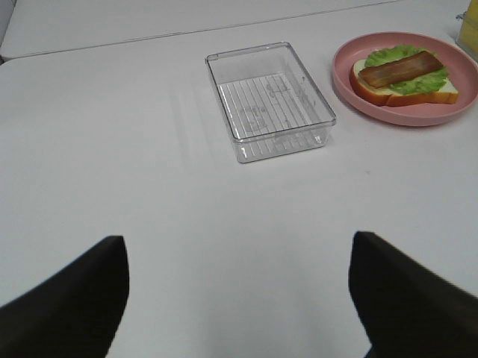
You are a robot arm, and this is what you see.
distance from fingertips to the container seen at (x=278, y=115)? 43.3 centimeters
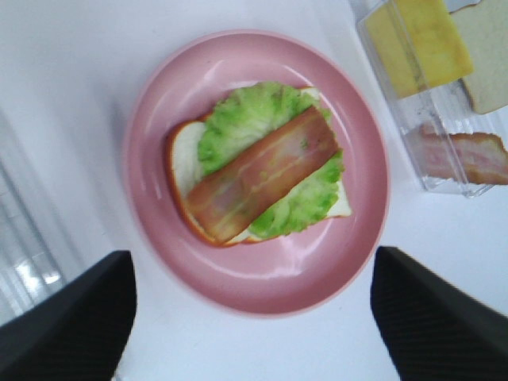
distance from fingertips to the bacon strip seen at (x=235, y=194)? 14.8 centimeters
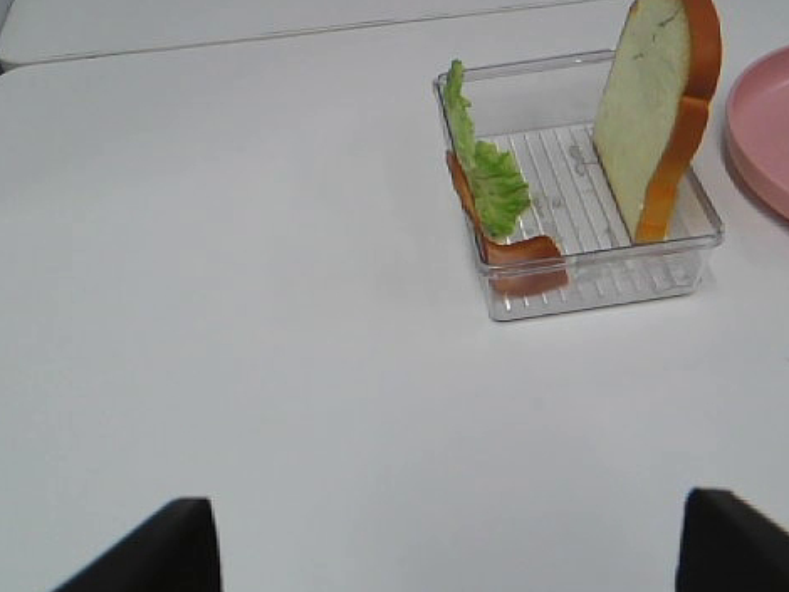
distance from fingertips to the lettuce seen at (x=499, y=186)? 44.4 centimeters
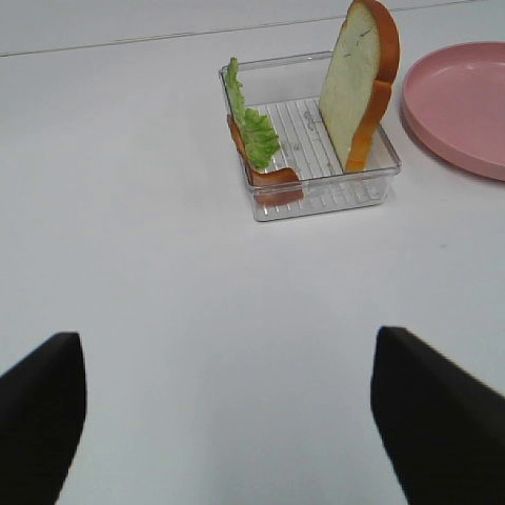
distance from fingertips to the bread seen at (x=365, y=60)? 39.1 centimeters
